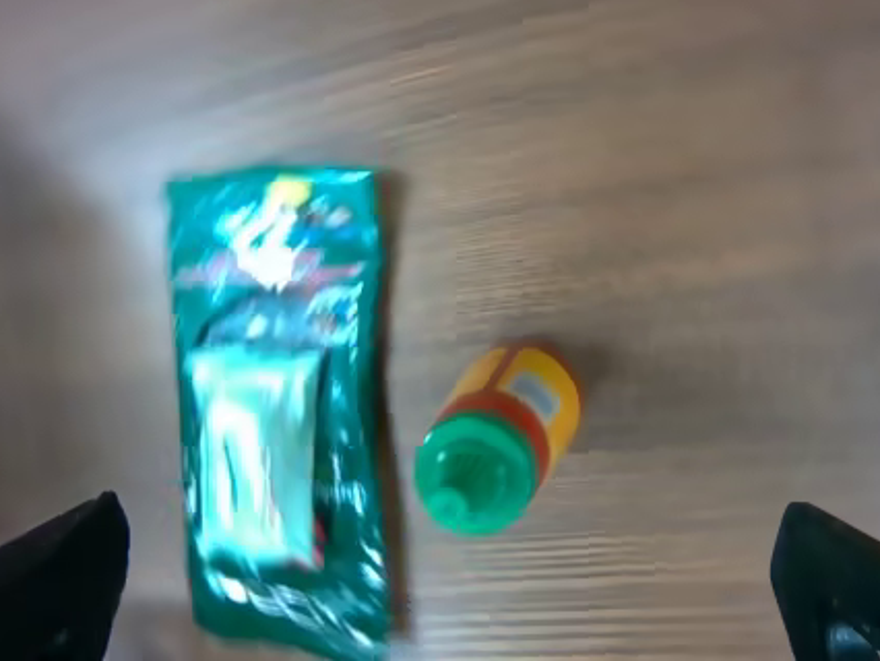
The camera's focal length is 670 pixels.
**To crop this photo so the green lid stays in but the packet near column 275, row 244 is cut off, which side should I trim from, left or right?**
Left

**Should I tell a person facing the camera to turn to their left from the green lid to find the packet near column 275, row 244?**
No

**In a depth image where larger numbers mean farther from the camera, which would have the larger value, the packet near column 275, row 244 or the green lid?**
The packet

**Suppose we store range-from-camera for the green lid and the packet near column 275, row 244. Which gets the minimum of the two ranges, the packet near column 275, row 244 or the green lid?**
The green lid

